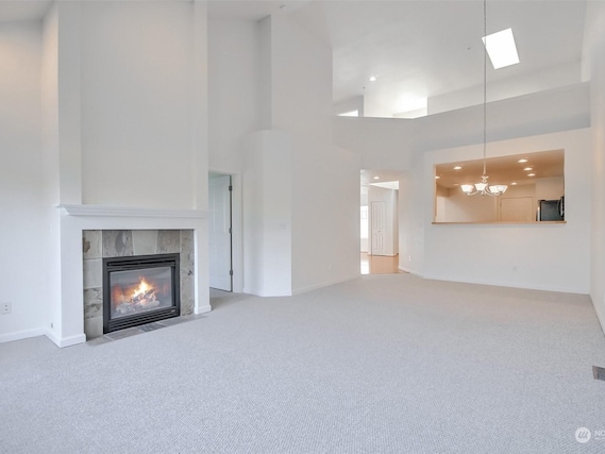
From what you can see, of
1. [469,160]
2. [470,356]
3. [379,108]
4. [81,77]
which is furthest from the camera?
[379,108]

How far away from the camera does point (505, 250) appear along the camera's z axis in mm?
6220

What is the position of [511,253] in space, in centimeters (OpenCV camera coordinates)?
(401, 51, 615)

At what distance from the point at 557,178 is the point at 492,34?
16.0ft

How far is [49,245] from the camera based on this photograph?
11.7 feet

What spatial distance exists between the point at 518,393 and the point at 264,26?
6379 mm

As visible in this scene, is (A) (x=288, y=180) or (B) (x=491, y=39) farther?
(B) (x=491, y=39)

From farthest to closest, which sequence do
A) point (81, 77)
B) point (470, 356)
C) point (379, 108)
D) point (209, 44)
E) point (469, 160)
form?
point (379, 108)
point (469, 160)
point (209, 44)
point (81, 77)
point (470, 356)

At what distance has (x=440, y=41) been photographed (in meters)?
6.94

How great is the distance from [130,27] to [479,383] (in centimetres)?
500

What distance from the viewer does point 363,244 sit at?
49.3ft

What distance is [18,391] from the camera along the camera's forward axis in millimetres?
2384

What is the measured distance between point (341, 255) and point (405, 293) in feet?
5.43

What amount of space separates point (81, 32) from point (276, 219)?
3.30m

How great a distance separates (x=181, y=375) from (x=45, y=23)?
152 inches

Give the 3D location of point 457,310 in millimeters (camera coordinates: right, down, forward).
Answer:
(2097, 1133, 4354)

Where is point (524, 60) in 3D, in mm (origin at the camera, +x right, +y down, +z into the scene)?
(5349, -4010, 7711)

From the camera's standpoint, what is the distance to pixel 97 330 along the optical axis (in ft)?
11.7

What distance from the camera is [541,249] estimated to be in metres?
5.81

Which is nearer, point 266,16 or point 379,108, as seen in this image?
point 266,16

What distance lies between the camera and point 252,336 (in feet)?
11.3

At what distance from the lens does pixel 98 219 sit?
138 inches

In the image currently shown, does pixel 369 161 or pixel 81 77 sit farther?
pixel 369 161
